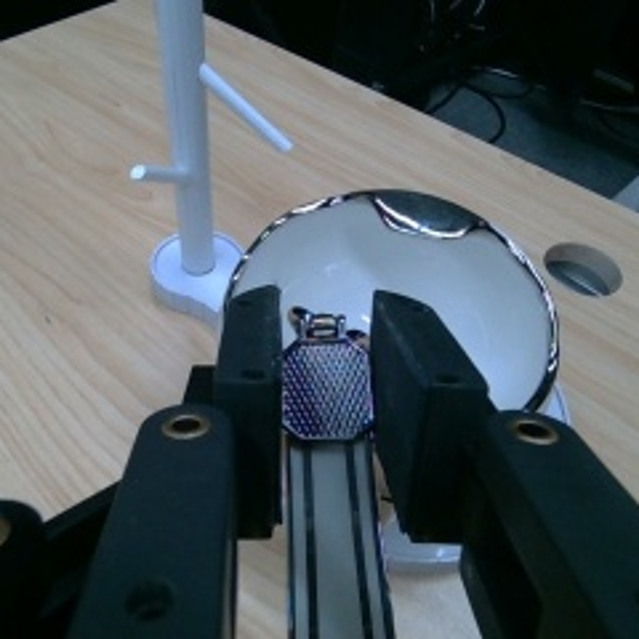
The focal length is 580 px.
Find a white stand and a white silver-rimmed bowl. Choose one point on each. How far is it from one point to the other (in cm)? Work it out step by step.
White stand: pixel (195, 259), depth: about 34.0 cm
White silver-rimmed bowl: pixel (339, 259), depth: about 27.6 cm
Difference across the image: about 7.8 cm
Depth difference = 34.0 - 27.6 = 6.4 cm
Distance = sqrt(difference across the image^2 + depth difference^2) = sqrt(7.8^2 + 6.4^2) = 10.1 cm
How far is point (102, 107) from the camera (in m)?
0.49
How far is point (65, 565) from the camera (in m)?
0.07
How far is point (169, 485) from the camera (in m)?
0.06
